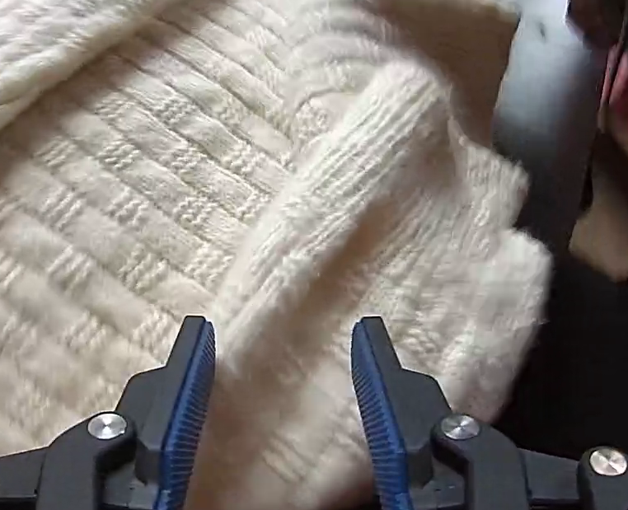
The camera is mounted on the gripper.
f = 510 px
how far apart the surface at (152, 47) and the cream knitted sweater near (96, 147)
0.063 metres
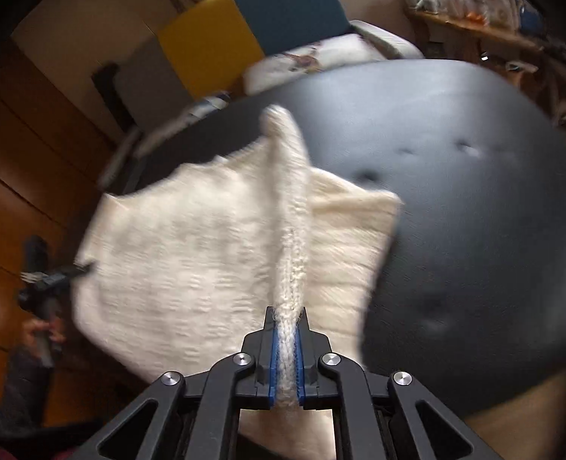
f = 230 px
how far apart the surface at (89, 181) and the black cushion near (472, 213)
1.728 metres
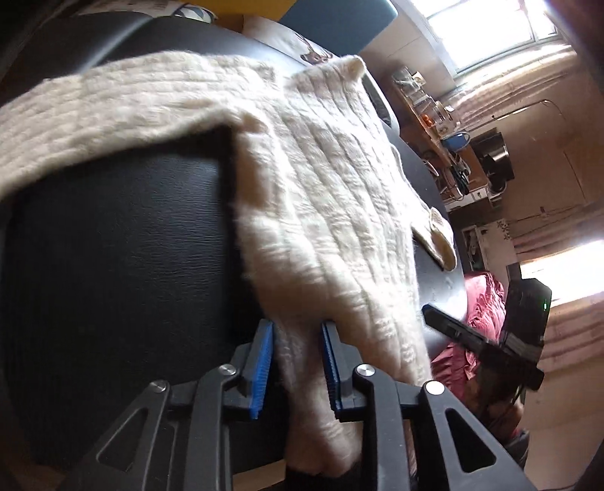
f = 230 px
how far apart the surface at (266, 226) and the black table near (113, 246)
0.096 metres
